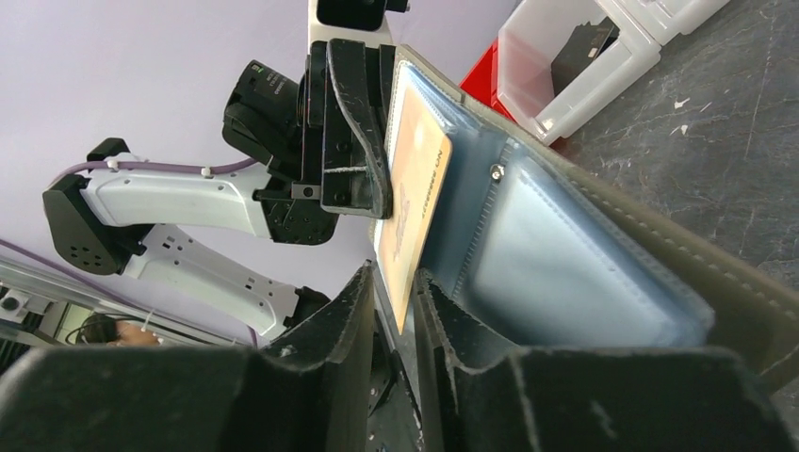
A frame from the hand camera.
Horizontal direction for moving the orange card at (423, 146) to the taupe card holder at (697, 275)? (left/right)
Answer:
right
To reach where the taupe card holder at (697, 275) sits, must the orange card at (423, 146) move closer to the camera or farther from the camera?
Answer:
closer
